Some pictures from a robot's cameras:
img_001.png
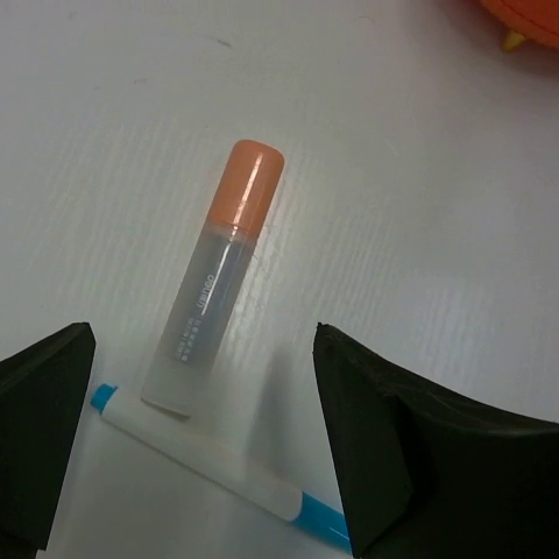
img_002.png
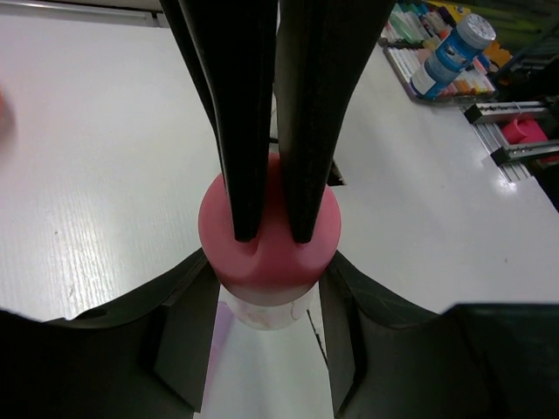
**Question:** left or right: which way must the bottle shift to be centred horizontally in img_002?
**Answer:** left

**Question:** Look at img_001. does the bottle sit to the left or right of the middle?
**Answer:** left

